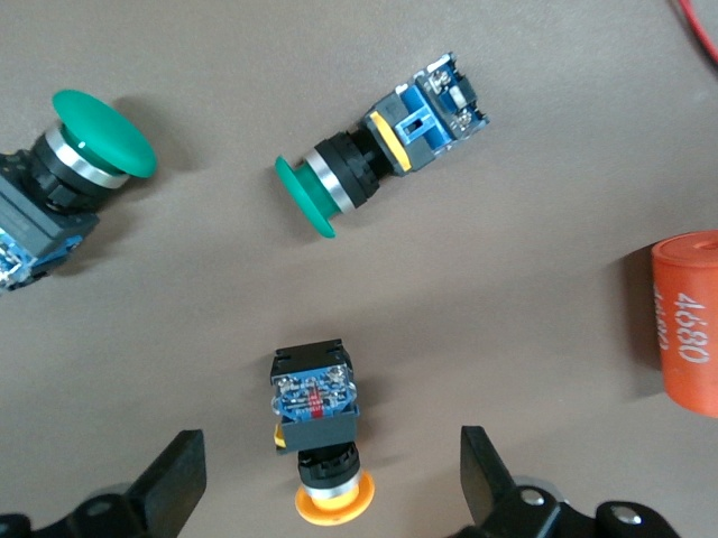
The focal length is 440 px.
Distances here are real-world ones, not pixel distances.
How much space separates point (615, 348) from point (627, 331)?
0.036 feet

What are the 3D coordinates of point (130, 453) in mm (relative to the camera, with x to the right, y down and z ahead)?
(-115, 89, 213)

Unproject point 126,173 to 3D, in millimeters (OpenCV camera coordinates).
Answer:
(-91, -39, 167)

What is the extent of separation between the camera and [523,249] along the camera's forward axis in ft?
0.692

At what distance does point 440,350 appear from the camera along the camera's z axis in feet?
0.720

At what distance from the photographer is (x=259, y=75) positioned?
178 mm

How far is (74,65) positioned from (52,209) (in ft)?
0.192

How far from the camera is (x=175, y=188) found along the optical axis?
18.5 centimetres

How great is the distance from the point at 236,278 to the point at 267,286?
0.015m

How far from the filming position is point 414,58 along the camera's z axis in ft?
0.602

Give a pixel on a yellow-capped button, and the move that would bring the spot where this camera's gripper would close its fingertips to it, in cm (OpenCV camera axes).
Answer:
[319, 430], offset (-0.9, 0.7, 2.6)

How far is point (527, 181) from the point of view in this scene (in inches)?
7.97

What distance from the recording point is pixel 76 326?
19.5 cm

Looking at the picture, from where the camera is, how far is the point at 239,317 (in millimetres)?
203

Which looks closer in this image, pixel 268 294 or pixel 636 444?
pixel 268 294

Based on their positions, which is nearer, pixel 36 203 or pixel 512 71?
pixel 36 203

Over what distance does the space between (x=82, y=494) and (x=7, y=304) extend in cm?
10.2
